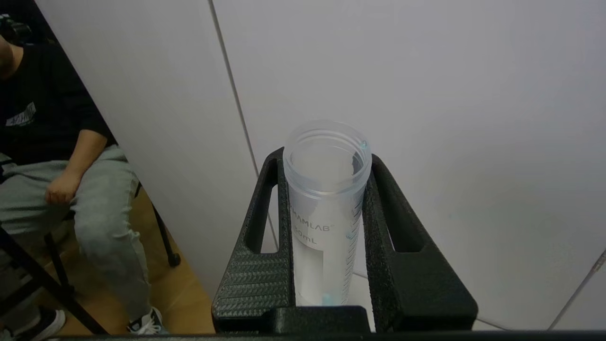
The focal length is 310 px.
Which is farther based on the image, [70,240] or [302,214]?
[70,240]

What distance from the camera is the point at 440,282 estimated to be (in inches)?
2.72

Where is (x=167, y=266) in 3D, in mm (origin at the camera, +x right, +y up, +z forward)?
(-698, -521, 1607)

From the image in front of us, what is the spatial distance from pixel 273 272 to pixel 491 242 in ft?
1.13

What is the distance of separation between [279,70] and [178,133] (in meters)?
0.28

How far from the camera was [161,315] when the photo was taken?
4.571ft

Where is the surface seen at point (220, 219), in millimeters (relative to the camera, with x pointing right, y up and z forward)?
(-170, -110, 657)

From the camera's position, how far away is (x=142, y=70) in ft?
1.59

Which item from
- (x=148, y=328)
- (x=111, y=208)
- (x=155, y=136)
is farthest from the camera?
(x=148, y=328)

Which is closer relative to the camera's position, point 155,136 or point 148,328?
point 155,136

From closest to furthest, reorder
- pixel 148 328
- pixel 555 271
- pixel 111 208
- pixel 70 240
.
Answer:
1. pixel 555 271
2. pixel 111 208
3. pixel 148 328
4. pixel 70 240

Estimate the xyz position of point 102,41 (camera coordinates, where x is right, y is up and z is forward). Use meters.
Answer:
(-0.328, 0.210, 0.502)

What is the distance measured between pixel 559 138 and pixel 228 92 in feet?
1.16

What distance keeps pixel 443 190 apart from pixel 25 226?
1.47 metres

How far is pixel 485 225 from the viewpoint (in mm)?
325

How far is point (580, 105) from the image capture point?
22.2 centimetres

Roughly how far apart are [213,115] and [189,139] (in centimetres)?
10.3

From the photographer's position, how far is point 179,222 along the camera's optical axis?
2.660 feet

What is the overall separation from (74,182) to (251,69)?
1.12m

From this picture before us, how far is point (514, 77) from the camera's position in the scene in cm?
23.2

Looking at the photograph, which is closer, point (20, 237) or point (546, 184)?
point (546, 184)

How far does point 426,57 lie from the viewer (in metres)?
0.26

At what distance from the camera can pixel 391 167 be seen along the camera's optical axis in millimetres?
343
